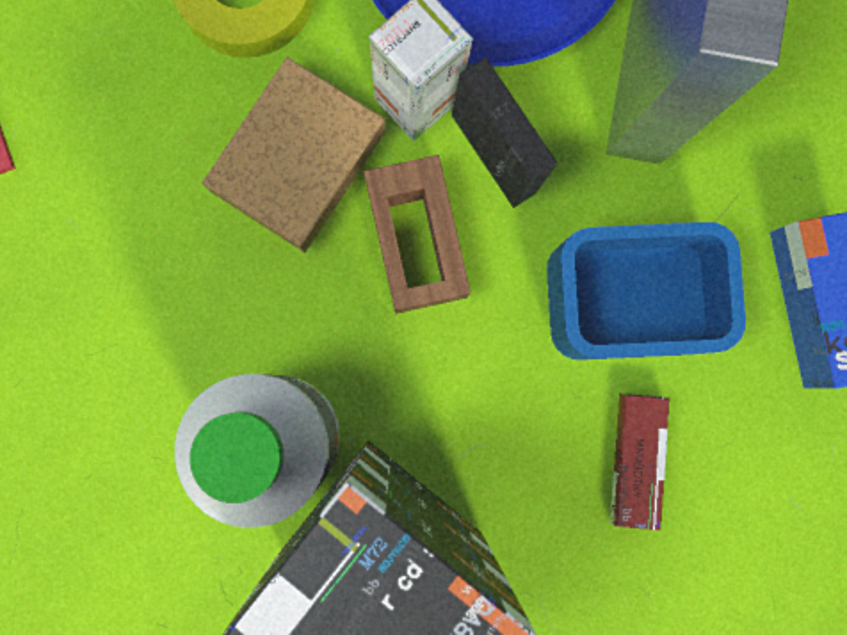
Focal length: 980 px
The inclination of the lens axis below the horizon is 86 deg.
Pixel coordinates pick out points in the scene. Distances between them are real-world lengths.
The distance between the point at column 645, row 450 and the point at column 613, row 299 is 7 cm.
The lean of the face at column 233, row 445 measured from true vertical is 90 deg.
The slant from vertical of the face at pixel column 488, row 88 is 90 deg.
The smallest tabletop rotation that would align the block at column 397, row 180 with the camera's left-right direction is 77 deg.
